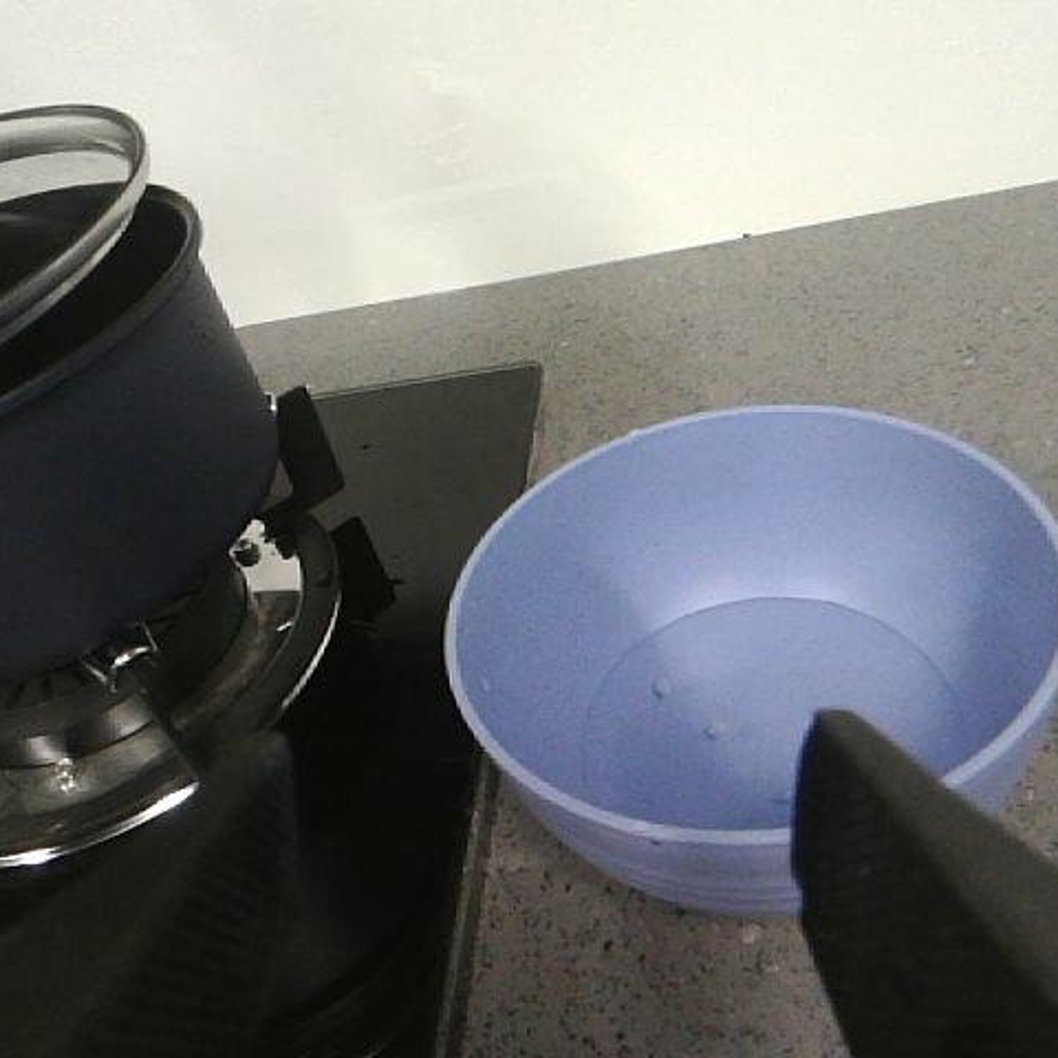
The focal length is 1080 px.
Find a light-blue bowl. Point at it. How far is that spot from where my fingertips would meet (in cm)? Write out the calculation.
Where the fingertips would meet: pixel (555, 799), depth ~ 11.7 cm
Light-blue bowl: pixel (728, 574), depth ~ 33.3 cm
Ahead = object depth - fingertip depth = 33.3 - 11.7 = 21.6 cm
Right of the fingertips ~ 5.5 cm
Down from the fingertips ~ -1.1 cm
Total distance = sqrt(ahead**2 + right**2 + down**2) = sqrt(21.6**2 + 5.5**2 + (-1.1)**2) = 22.3 cm
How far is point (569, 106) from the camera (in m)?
0.54
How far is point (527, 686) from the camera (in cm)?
29.7
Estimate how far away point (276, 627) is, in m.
0.38
